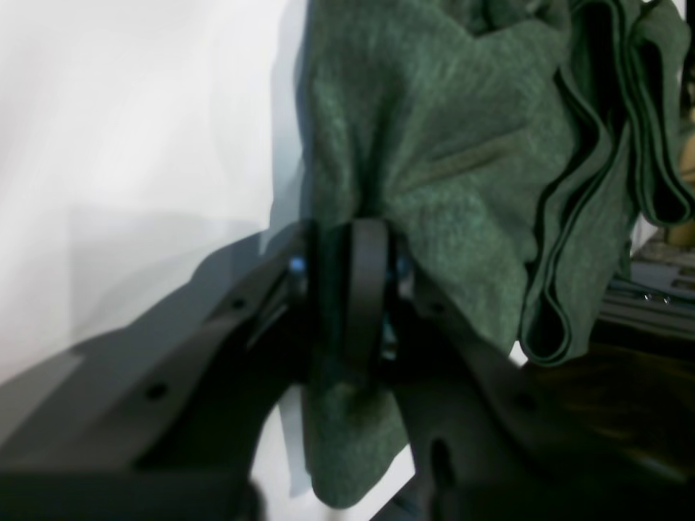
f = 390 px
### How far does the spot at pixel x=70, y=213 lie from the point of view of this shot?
Around 87 mm.

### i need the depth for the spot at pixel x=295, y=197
Around 125 mm.

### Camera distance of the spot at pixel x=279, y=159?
Around 120 mm.

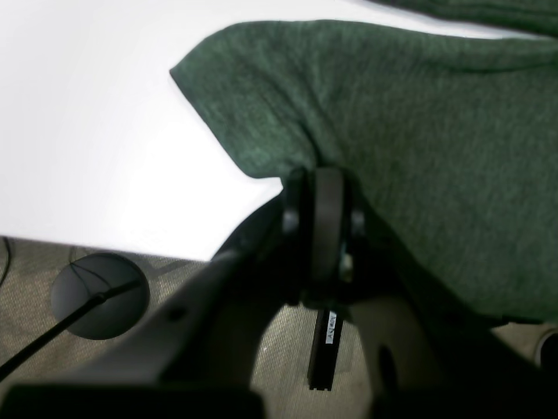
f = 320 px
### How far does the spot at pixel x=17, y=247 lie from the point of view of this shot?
Around 791 mm.

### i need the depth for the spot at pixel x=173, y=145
Around 120 mm.

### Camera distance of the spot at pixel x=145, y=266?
Around 822 mm.

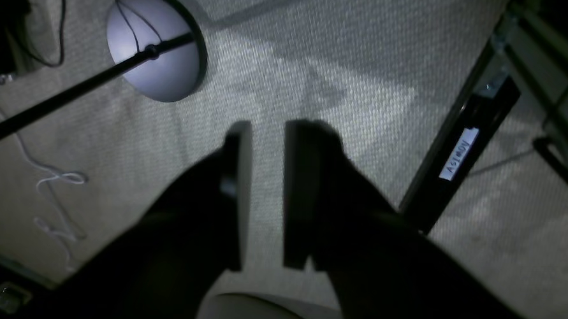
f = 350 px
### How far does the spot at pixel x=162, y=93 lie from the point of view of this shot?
Around 738 mm.

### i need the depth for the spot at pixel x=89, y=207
Around 1073 mm.

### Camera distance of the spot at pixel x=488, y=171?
Around 632 mm.

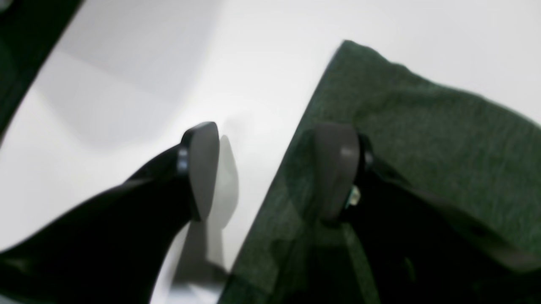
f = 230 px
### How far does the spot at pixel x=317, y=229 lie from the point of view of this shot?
Around 99 mm.

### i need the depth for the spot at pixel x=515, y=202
Around 102 mm.

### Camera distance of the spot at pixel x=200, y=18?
Around 137 mm.

